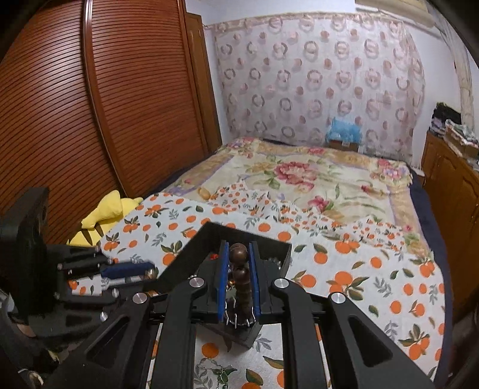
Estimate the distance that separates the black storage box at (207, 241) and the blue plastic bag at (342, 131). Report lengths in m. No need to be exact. 1.85 metres
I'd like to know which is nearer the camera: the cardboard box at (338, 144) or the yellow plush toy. the yellow plush toy
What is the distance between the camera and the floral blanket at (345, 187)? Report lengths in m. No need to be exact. 0.84 metres
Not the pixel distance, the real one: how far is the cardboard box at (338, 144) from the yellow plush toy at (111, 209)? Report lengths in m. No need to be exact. 1.81 metres
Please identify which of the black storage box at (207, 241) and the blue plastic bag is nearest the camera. the black storage box
